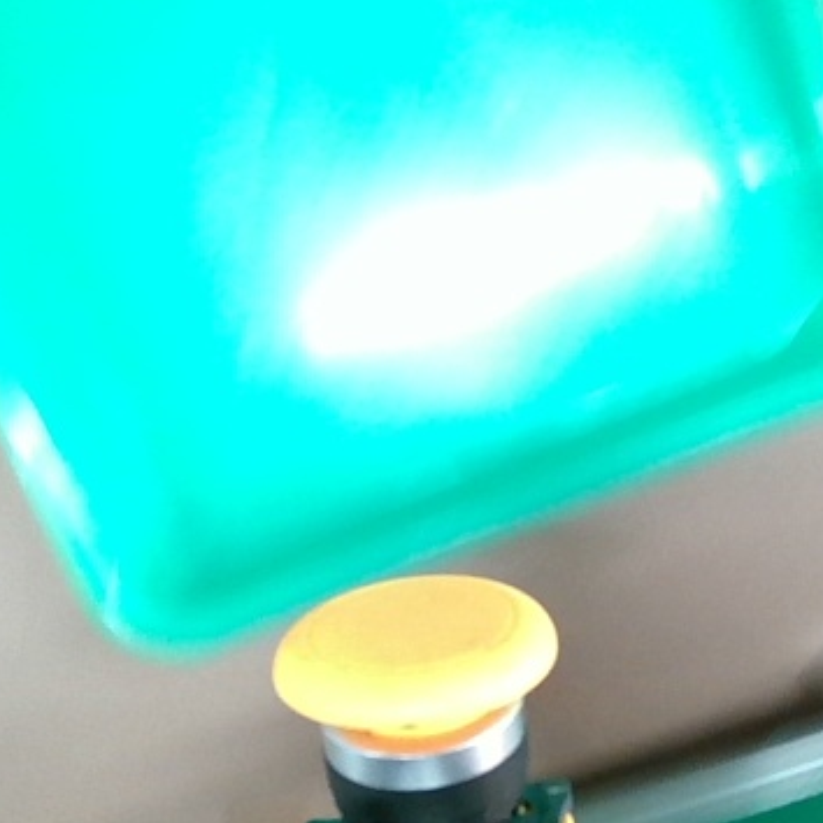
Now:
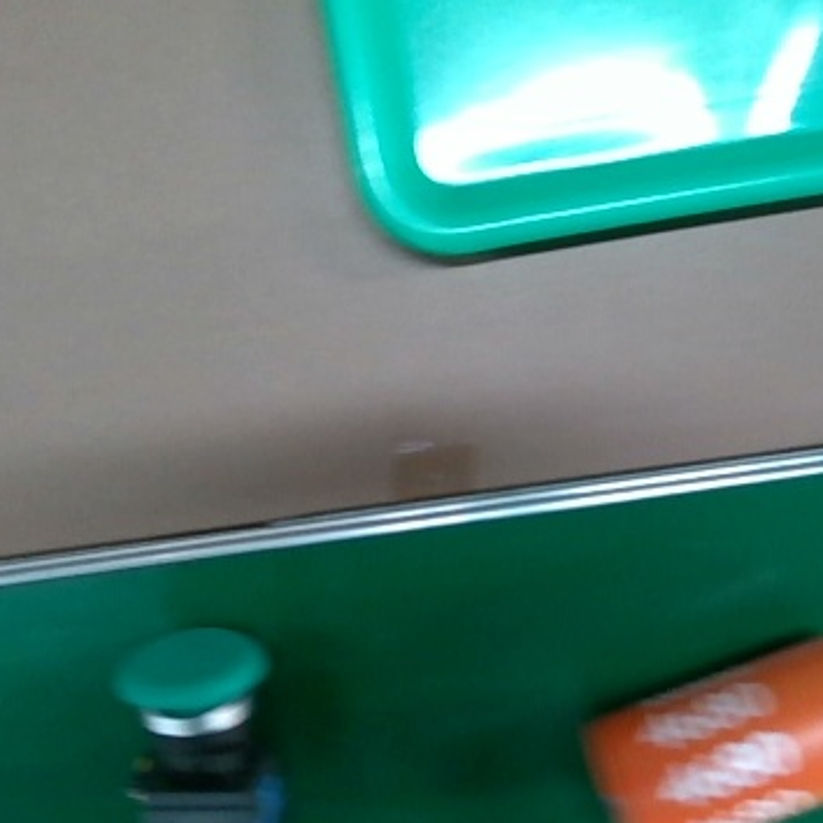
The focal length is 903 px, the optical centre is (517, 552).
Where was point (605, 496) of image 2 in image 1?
out of view
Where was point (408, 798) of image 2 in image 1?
out of view
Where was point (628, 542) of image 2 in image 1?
out of view
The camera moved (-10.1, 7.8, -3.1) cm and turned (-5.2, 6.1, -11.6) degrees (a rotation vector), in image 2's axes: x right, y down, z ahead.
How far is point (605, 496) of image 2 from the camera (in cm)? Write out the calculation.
Match in image 1: out of view, so can't triangulate
Depth ~ 26.5 cm
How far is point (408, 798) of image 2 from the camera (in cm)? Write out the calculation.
Match in image 1: out of view, so can't triangulate
Depth ~ 28.7 cm
